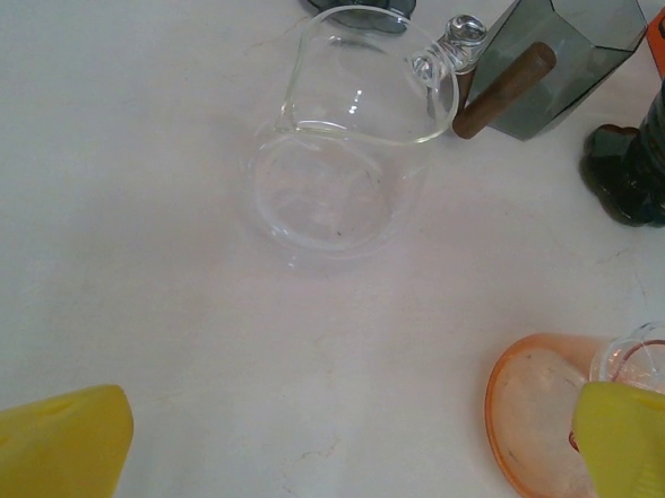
farther from camera (the spot at pixel column 115, row 272 vs the spot at pixel column 644, row 83) = the spot at pixel column 644, row 83
range to the spot at pixel column 330, row 92 = 32 cm
the spot at pixel column 236, row 61 → the spot at pixel column 115, row 272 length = 16 cm
the spot at pixel column 273, row 155 z-depth = 29 cm
